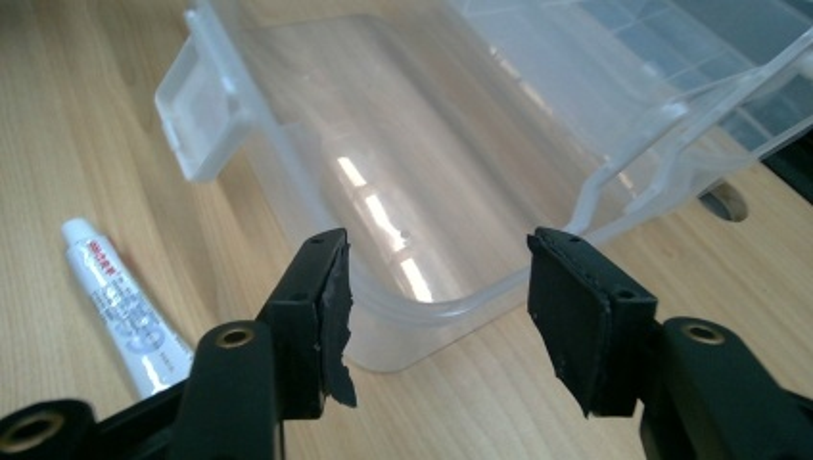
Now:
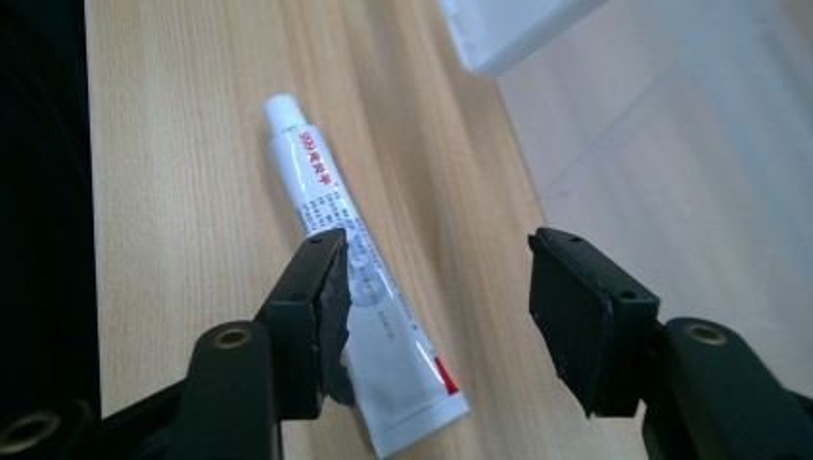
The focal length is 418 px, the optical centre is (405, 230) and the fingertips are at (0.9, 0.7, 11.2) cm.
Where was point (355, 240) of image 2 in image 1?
[137, 308]
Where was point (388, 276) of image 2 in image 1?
[168, 327]
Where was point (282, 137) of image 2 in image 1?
[74, 247]
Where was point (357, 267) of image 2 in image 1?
[140, 326]
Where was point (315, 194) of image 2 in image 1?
[102, 282]
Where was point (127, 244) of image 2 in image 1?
out of view
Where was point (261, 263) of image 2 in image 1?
[70, 344]
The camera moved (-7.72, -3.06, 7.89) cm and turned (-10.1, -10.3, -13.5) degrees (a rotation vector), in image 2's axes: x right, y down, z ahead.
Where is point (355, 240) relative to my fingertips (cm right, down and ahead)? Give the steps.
Match in image 1: (137, 308)
Lens distortion: small
Without the rotation = (137, 308) rotated by (10.1, 10.3, 13.5) degrees = (232, 180)
Parallax in x = 232 - 355 = -123 px
Pixels from centre = 232 - 405 = -173 px
Depth = (focal length * move right - pixels from centre * move ahead) / parallax = (418 * (-7.72) - (-173) * 7.89) / (-123) = (-3226.96 - (-1364.97)) / (-123) = -1861.99 / (-123) = 15.1 cm
Right of the camera = (x - centre x) * depth / focal length = (355 - 405) * 15.1 / 418 = -1.8 cm
Down from the camera = (y - centre y) * depth / focal length = (240 - 230) * 15.1 / 418 = 0.4 cm
Offset = (right, down, depth) - fingertips = (-1.8, 0.4, 15.1) - (0.9, 0.7, 11.2) = (-2.7, -0.3, 3.9) cm
Between the fingers? no
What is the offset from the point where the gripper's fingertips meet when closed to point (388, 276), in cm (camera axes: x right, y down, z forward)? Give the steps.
Match in image 1: (168, 327)
Lens distortion: small
Without the rotation = (168, 327) rotated by (10.1, 10.3, 13.5) degrees = (255, 204)
Parallax in x = 255 - 388 = -133 px
Pixels from centre = 255 - 405 = -150 px
Depth = (focal length * move right - pixels from centre * move ahead) / parallax = (418 * (-7.72) - (-150) * 7.89) / (-133) = (-3226.96 - (-1183.5)) / (-133) = -2043.46 / (-133) = 15.4 cm
Right of the camera = (x - centre x) * depth / focal length = (388 - 405) * 15.4 / 418 = -0.6 cm
Down from the camera = (y - centre y) * depth / focal length = (276 - 230) * 15.4 / 418 = 1.7 cm
Offset = (right, down, depth) - fingertips = (-0.6, 1.7, 15.4) - (0.9, 0.7, 11.2) = (-1.5, 1.0, 4.2) cm
Between the fingers? no
